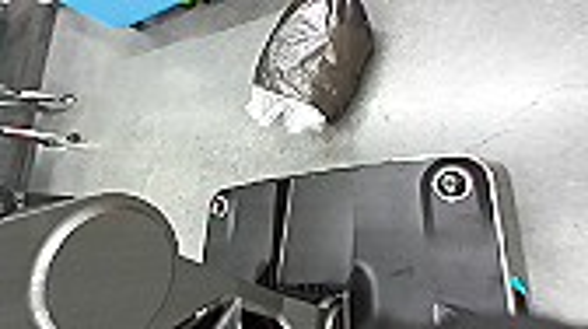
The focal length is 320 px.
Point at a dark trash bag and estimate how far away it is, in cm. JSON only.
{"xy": [320, 57], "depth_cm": 82.5}
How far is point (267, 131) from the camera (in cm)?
112.4
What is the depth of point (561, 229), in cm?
62.4
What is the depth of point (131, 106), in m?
1.73
